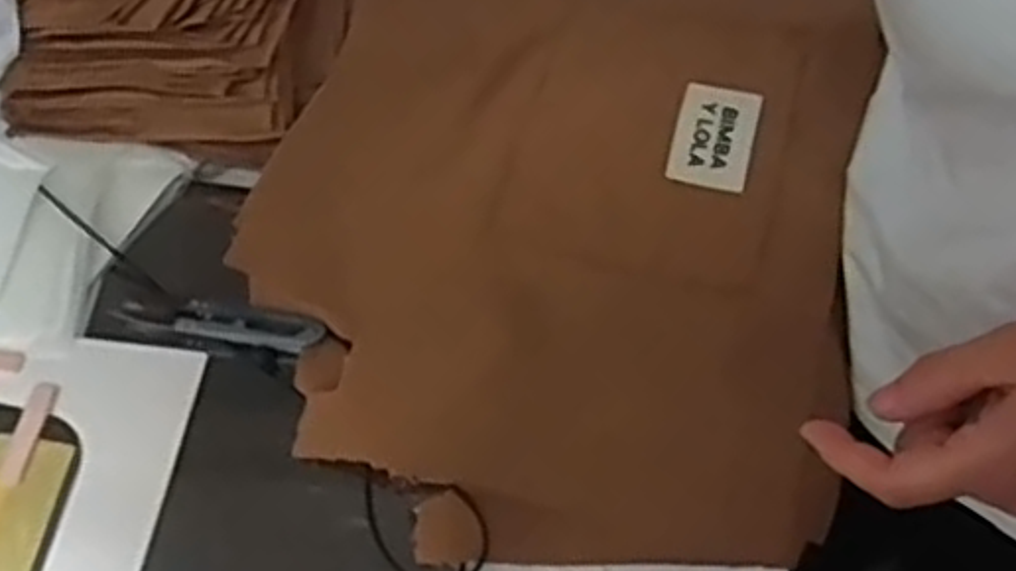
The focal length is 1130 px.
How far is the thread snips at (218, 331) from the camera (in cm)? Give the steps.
Edge pixels: (106, 307), (330, 345)
True size ≈ 10.9 cm
Size in pixels = √((330 − 106)² + (345 − 307)²) = 227 px
Depth = focal length × true size / size in pixels = 1130 × 10.9 / 227 = 54.3 cm
